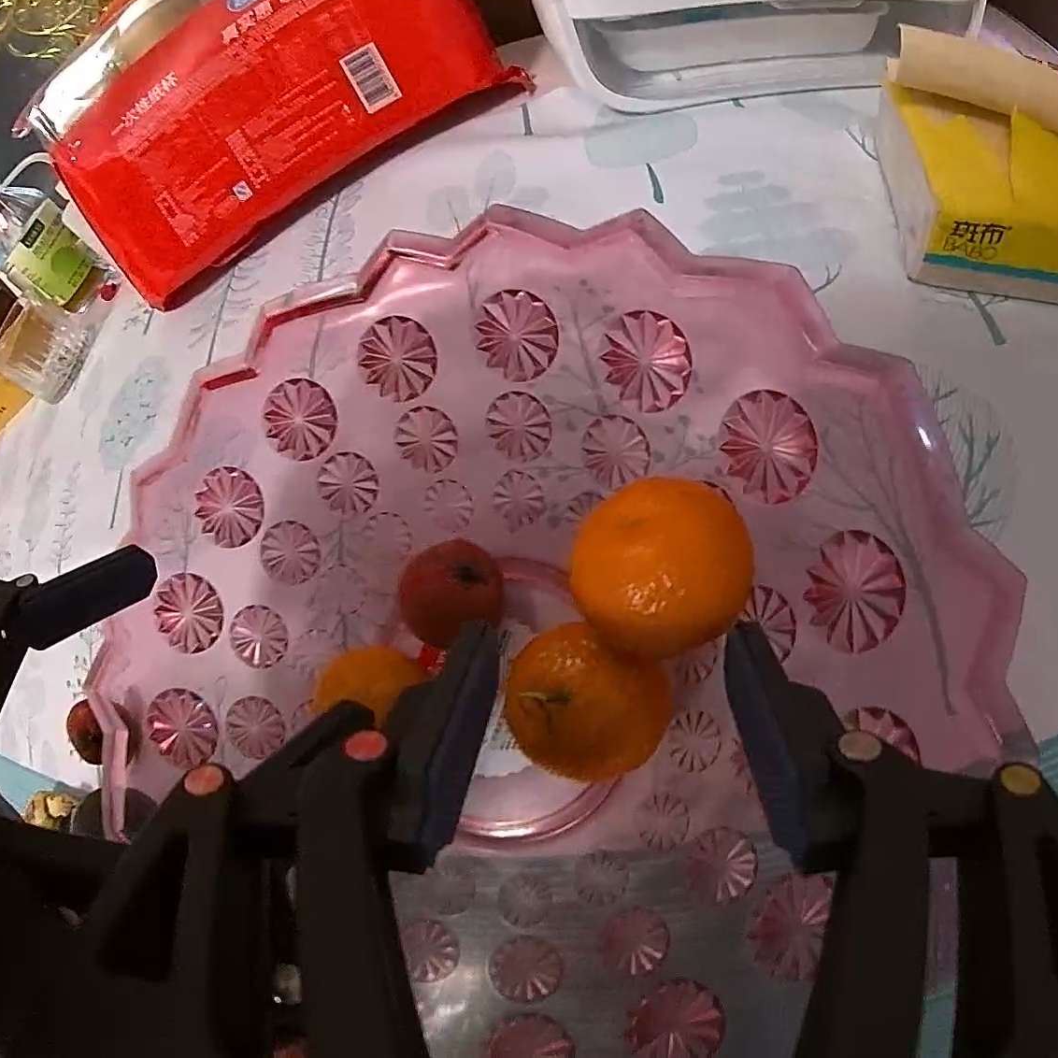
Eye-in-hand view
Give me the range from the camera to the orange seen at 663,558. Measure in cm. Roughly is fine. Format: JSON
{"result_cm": 13}
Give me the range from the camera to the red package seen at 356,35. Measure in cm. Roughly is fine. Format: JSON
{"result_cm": 22}
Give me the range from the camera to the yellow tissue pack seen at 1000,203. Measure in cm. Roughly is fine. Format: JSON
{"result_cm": 15}
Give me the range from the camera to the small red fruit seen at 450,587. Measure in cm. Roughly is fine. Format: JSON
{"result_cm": 16}
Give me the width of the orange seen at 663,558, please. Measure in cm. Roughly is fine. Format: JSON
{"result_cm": 4}
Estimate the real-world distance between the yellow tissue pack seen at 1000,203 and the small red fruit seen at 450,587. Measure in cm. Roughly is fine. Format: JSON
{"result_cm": 23}
